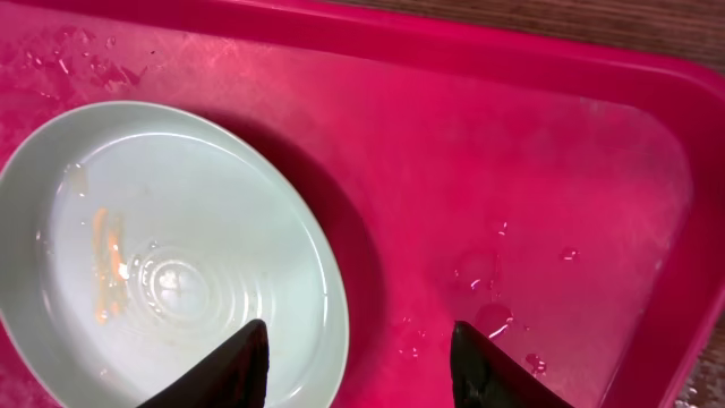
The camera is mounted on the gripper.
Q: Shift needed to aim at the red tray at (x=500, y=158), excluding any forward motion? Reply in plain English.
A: I'd say 57 millimetres right and 26 millimetres up.
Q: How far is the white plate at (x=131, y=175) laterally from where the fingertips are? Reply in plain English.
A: My estimate is 111 millimetres left.
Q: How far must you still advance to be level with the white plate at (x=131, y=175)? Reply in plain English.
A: About 94 millimetres along the axis.
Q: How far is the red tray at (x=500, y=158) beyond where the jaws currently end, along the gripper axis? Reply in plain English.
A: 71 millimetres forward.
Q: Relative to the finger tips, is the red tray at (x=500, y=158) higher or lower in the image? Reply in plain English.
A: In the image, the red tray at (x=500, y=158) appears higher than the finger tips.
